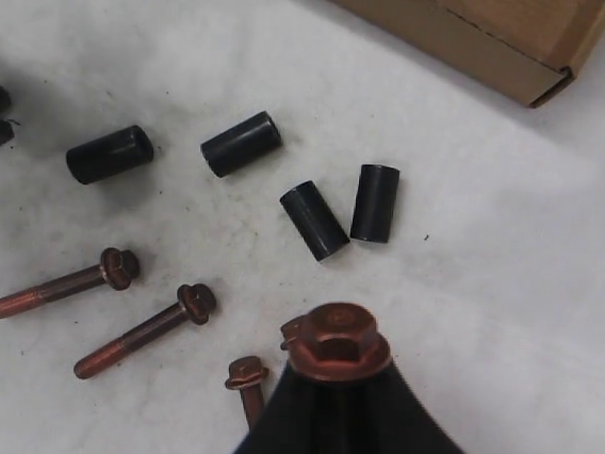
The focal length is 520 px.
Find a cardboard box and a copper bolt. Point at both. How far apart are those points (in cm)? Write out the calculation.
Cardboard box: pixel (452, 29), depth ≈ 20.3 cm
Copper bolt: pixel (196, 303), depth ≈ 23.5 cm
Offset across the image ≈ 15.4 cm
Depth offset = 23.5 − 20.3 = 3.2 cm
Distance = √(offset across the image² + depth offset²) = √(15.4² + 3.2²) = 15.7 cm
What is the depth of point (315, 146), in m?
0.244
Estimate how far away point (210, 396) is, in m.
0.248
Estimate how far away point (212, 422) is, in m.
0.248
